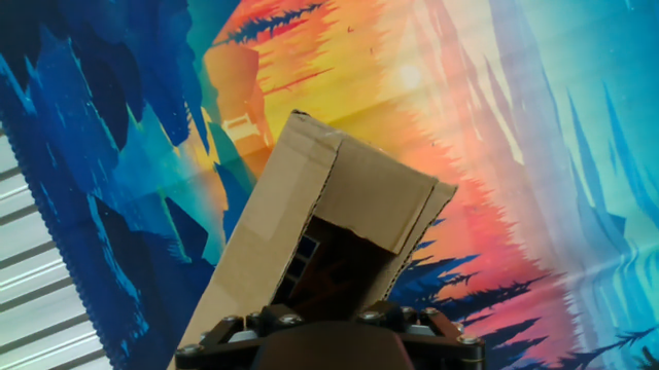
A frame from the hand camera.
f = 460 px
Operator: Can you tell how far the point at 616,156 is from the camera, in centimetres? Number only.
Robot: 44.4
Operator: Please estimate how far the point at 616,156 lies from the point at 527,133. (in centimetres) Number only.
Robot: 8.7
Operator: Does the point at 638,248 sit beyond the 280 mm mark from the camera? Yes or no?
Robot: yes
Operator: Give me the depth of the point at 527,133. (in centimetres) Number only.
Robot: 44.4
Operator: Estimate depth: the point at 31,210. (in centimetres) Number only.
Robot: 45.8
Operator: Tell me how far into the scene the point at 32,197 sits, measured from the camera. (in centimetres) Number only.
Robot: 45.7
